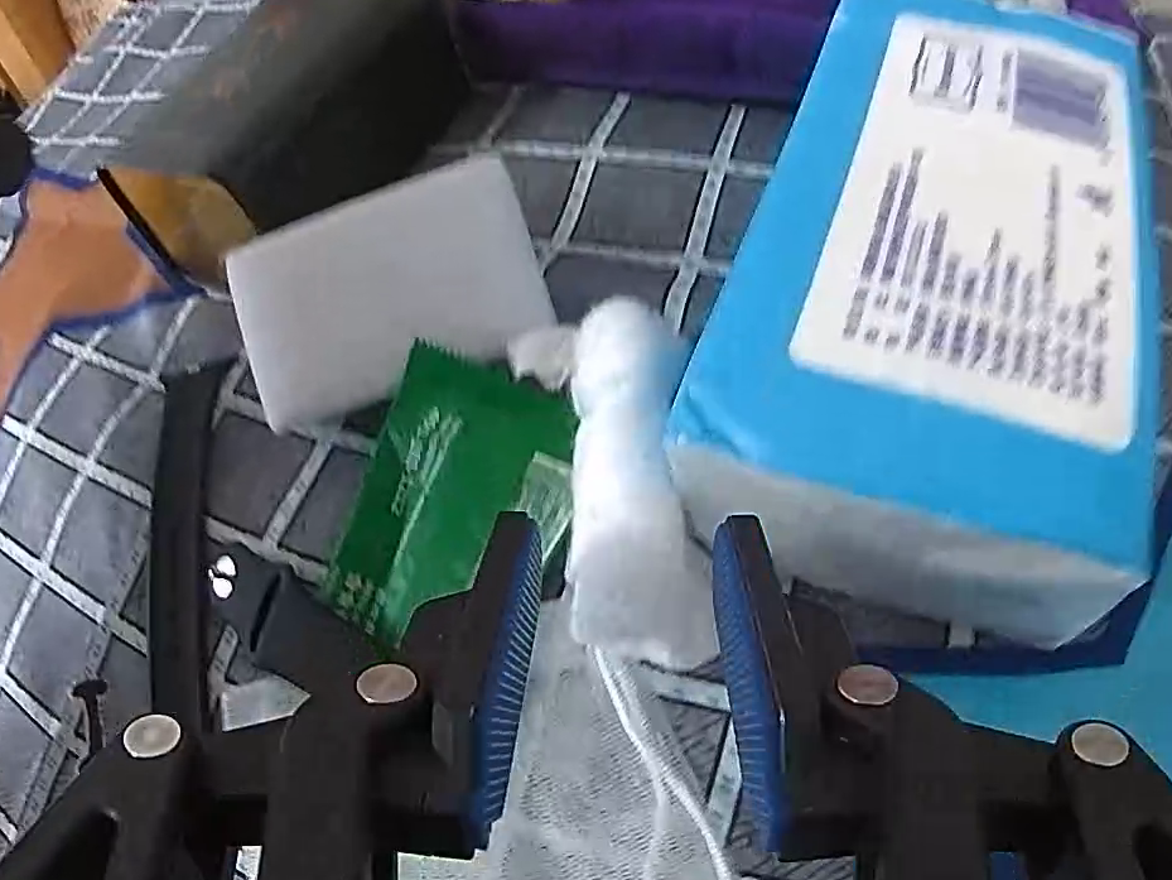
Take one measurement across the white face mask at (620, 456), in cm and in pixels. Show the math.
True span ≈ 8.0 cm
Opposite edges: (587, 312), (669, 670)
Span in pixels = √((669 − 587)² + (670 − 312)²) = 367 px
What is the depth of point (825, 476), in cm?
12.1
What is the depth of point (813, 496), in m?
0.126
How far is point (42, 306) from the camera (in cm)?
26.5
